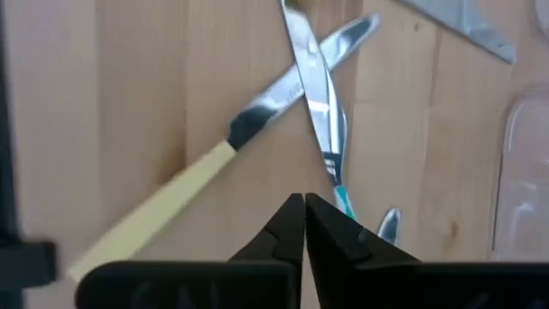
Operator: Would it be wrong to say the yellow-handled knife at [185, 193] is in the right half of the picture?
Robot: yes
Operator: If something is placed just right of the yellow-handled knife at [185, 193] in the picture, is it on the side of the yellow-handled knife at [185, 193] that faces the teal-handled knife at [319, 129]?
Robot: yes
